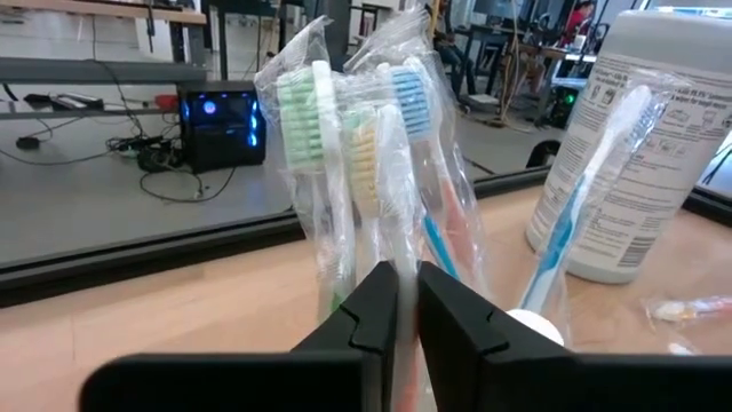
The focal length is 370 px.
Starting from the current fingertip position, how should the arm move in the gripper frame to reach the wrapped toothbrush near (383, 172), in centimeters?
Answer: left 0.6 cm, up 2.9 cm, forward 0.9 cm
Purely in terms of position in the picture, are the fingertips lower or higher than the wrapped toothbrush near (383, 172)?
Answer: lower
